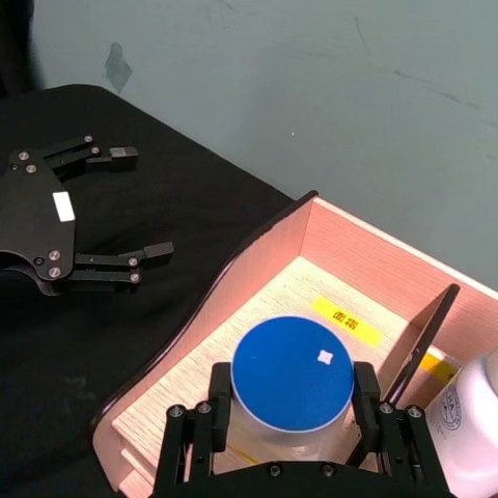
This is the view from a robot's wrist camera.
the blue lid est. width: 4.7 centimeters
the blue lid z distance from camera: 15.7 centimeters
